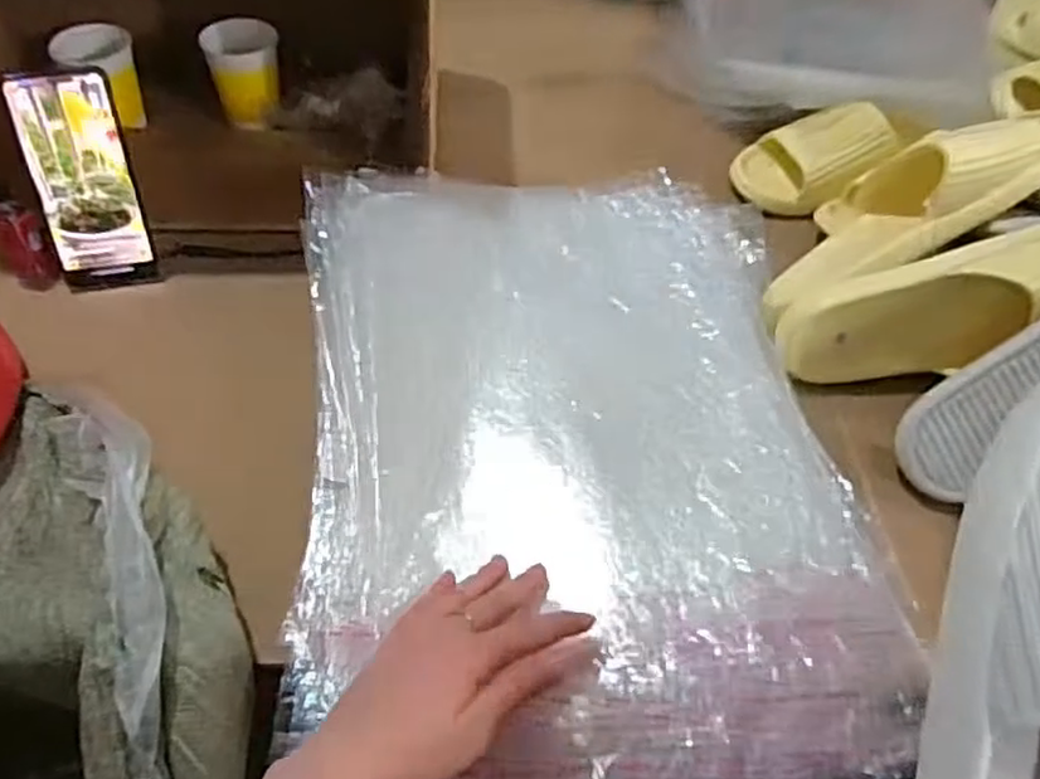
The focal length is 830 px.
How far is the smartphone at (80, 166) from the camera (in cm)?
64.2
